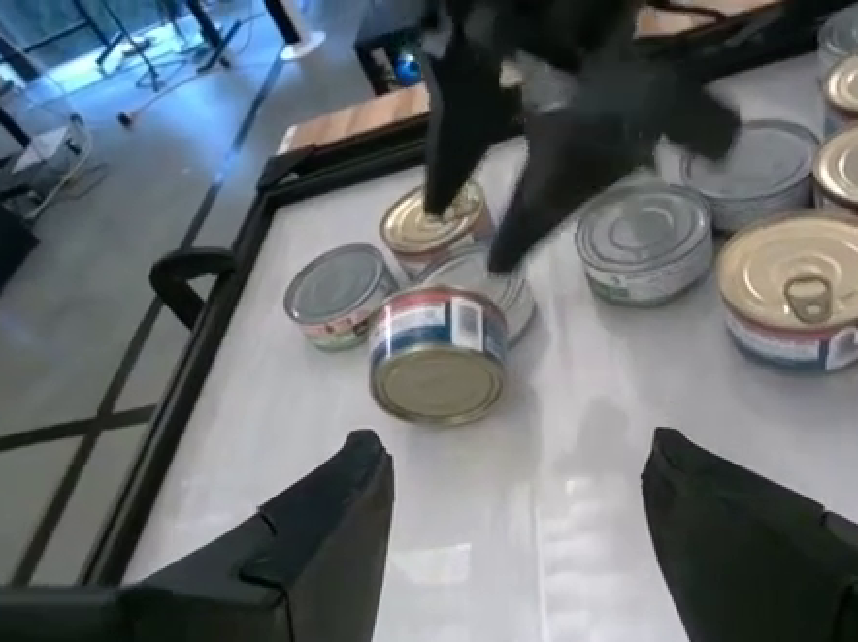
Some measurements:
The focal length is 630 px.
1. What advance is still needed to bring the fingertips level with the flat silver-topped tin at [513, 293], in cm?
31.8
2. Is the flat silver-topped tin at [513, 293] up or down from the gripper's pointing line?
down
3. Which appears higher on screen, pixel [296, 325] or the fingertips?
pixel [296, 325]
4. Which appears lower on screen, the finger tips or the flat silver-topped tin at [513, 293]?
the finger tips
